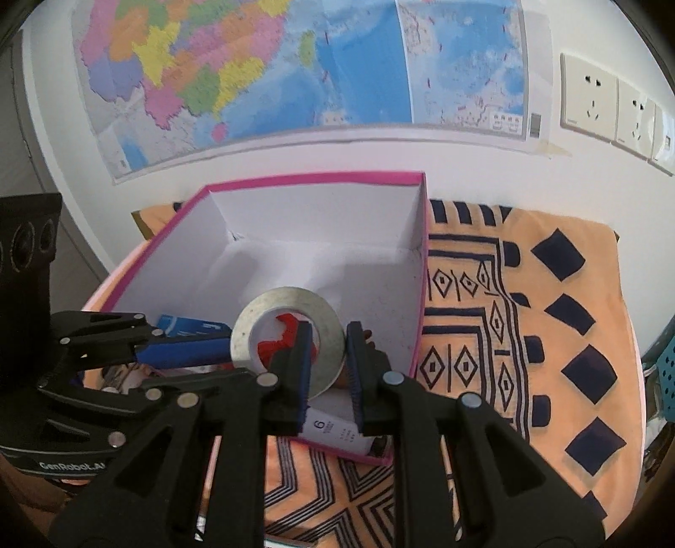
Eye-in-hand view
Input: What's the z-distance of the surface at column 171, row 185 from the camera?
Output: approx. 458 millimeters
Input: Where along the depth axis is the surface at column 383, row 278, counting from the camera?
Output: approx. 285 millimeters
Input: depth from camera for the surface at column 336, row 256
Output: approx. 325 millimeters
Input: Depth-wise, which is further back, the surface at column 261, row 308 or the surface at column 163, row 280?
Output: the surface at column 163, row 280
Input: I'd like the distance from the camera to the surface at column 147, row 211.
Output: approx. 489 millimeters
